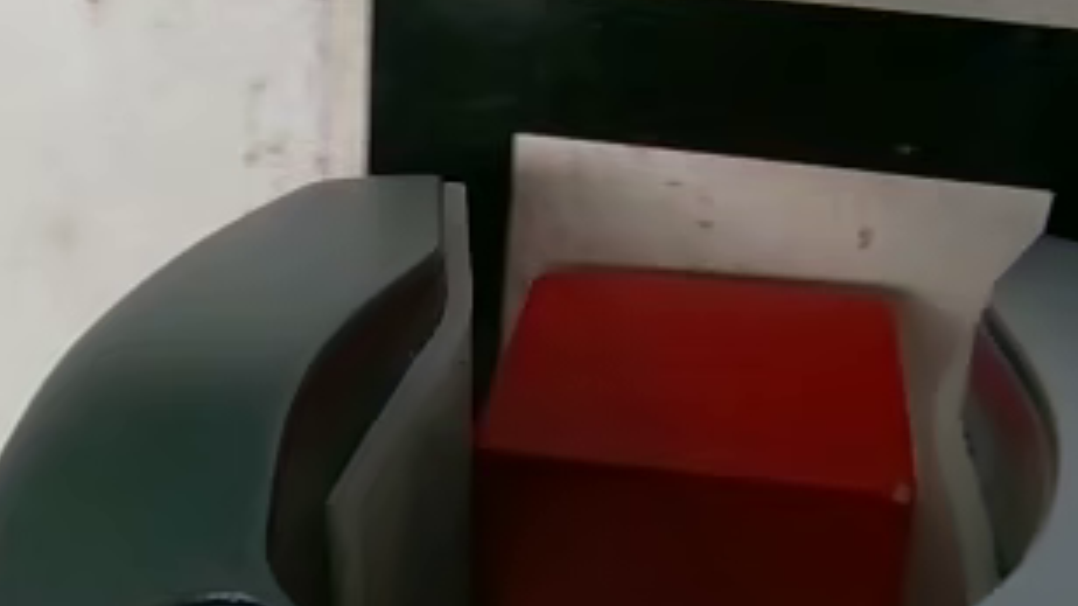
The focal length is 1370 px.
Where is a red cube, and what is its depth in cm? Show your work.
Location: (694, 467)
Edge pixels: (477, 499), (911, 499)
Size in pixels = 911 - 477 = 434 px
Physical size ~ 3.8 cm
Distance = focal length * physical size / size in pixels = 1370 * 3.8 / 434 = 12.0 cm
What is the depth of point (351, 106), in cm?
16.4
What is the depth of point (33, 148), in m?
0.174
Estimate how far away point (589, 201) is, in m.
0.164
